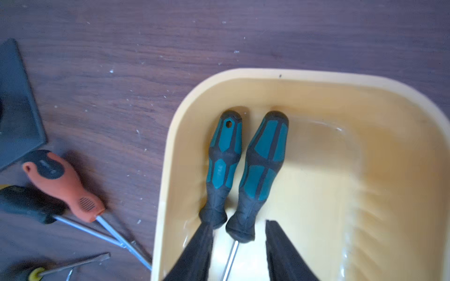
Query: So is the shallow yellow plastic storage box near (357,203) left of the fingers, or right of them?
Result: Right.
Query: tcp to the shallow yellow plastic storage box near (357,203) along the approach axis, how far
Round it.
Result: About 4 cm.
